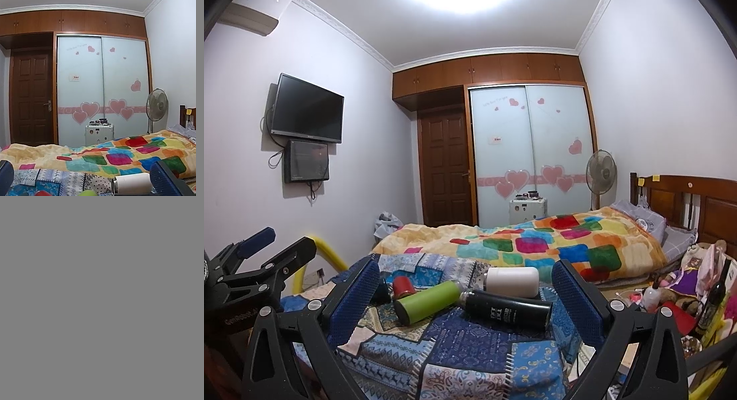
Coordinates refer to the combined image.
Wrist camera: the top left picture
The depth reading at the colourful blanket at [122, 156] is 1.03 m.
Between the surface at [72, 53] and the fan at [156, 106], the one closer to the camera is the fan at [156, 106].
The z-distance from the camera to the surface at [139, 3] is 2.31 m.
